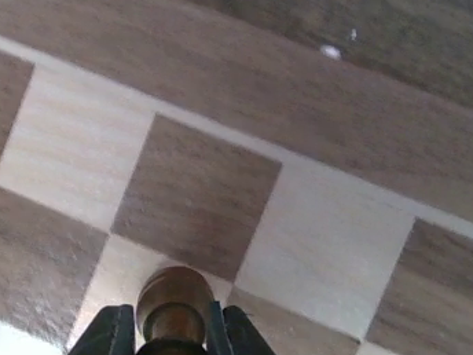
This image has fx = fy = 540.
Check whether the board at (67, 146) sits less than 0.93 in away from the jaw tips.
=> no
